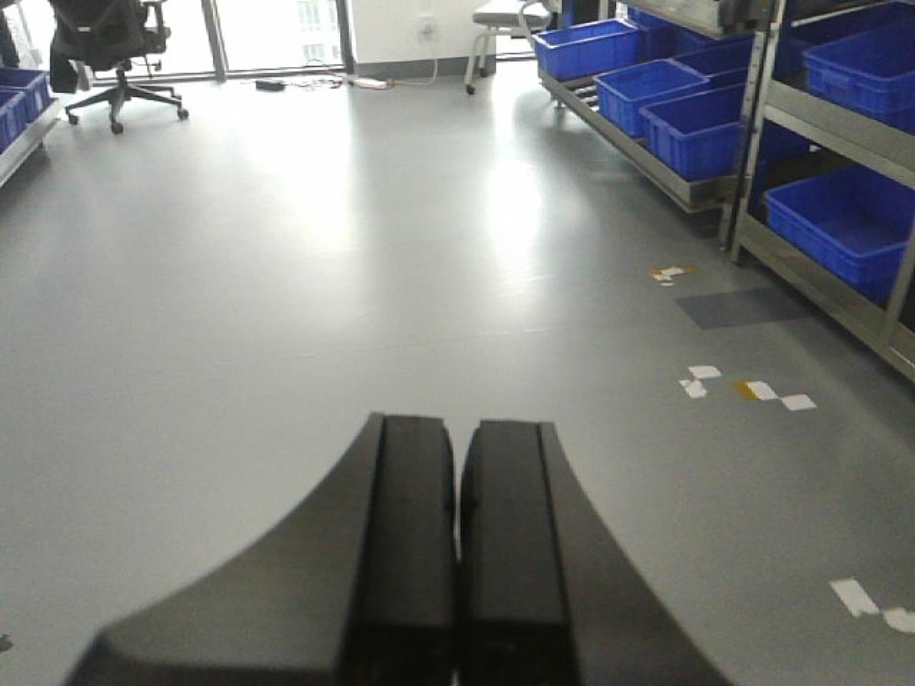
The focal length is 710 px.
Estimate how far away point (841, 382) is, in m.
1.67
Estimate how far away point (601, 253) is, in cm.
227.0
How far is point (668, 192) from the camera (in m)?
2.37
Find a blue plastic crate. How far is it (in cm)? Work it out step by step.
Pixel: (865, 70)
Edge pixels: (859, 35), (859, 107)
Span in the image = 107 - 35 = 72 px
Physical span ~ 15.7 cm
Depth = focal length * physical span / span in the image = 710 * 15.7 / 72 = 154.8 cm
